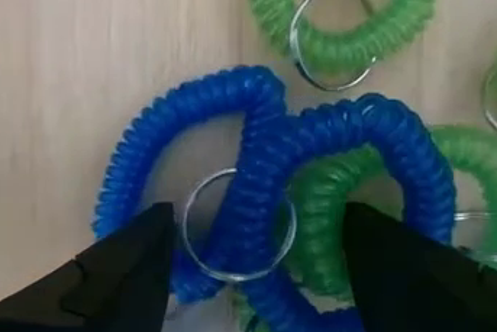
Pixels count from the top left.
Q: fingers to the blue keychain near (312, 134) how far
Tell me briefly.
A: Around 2.8 cm to the blue keychain near (312, 134).
